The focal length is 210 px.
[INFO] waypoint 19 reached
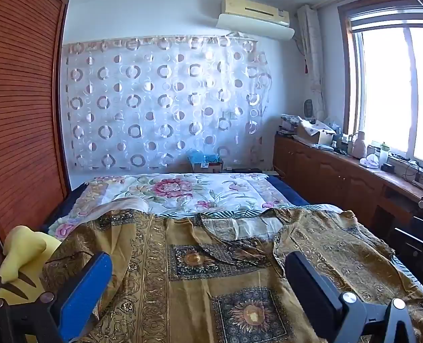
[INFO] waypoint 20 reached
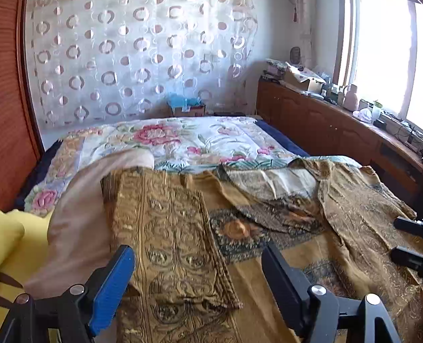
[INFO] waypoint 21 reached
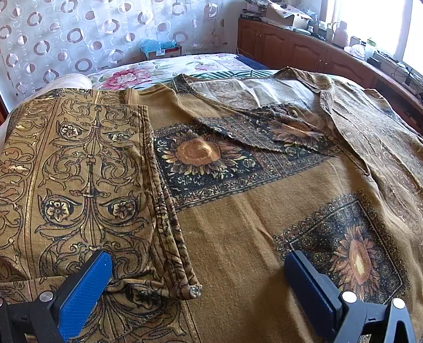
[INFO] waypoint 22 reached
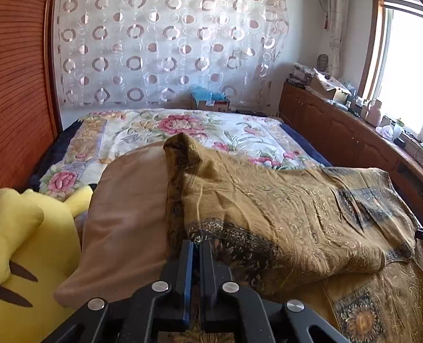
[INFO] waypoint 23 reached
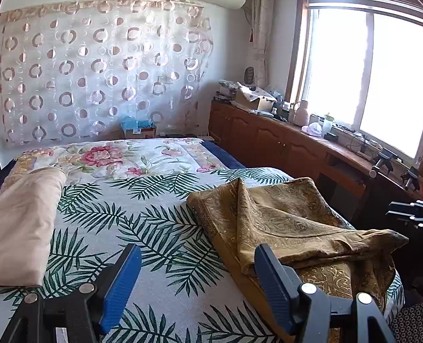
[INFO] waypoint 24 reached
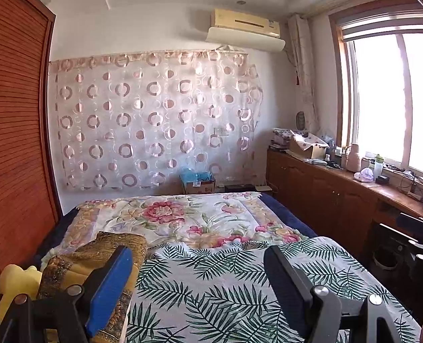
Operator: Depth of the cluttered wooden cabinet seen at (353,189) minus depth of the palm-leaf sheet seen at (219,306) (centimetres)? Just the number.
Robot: 91
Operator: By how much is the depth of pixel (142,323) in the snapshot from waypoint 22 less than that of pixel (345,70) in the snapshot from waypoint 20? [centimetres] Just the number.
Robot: 148
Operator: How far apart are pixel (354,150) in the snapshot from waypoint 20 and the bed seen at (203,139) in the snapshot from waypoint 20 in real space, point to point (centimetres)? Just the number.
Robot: 107
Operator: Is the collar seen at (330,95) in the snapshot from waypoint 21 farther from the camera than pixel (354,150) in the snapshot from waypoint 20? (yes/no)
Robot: No.
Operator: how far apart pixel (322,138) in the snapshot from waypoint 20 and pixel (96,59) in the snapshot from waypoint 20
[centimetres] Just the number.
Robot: 203
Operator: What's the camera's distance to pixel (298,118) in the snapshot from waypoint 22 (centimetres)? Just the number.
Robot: 195
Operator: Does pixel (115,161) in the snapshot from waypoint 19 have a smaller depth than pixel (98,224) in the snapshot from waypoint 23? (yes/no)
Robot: No.
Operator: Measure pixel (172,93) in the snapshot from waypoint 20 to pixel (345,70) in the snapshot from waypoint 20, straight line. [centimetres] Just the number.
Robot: 174
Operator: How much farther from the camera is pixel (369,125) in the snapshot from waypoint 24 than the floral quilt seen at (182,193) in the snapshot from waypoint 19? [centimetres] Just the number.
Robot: 26
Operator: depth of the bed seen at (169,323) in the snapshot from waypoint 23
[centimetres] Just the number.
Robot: 16
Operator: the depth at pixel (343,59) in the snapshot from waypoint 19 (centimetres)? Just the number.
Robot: 158
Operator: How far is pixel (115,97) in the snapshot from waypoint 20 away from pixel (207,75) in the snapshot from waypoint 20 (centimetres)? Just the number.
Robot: 91
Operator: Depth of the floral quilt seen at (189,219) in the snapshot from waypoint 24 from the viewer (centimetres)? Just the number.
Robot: 117
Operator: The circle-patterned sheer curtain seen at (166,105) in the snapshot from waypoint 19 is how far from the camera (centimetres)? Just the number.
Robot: 198
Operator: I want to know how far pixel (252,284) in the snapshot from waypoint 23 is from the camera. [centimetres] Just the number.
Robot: 21
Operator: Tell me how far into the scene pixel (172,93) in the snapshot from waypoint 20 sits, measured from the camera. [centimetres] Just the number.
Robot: 190
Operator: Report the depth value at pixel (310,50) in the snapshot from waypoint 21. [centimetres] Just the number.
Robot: 122
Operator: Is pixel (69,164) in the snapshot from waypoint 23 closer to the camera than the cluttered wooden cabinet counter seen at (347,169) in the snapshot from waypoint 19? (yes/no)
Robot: Yes.
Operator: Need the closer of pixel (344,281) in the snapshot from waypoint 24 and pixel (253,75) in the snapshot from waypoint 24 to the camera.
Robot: pixel (344,281) in the snapshot from waypoint 24
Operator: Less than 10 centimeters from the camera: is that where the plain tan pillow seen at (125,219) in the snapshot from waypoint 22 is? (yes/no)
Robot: No.
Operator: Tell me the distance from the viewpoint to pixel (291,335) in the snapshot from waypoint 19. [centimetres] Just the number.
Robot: 18
